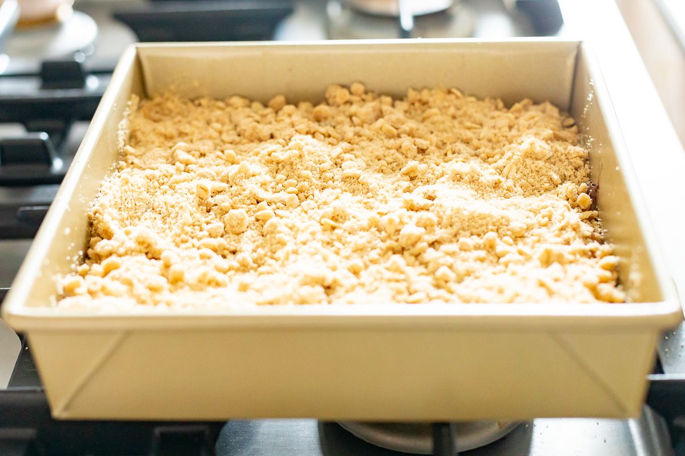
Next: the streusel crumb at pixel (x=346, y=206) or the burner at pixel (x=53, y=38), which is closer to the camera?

streusel crumb

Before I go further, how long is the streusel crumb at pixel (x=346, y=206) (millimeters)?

229

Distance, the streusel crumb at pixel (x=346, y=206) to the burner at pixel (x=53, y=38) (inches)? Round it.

10

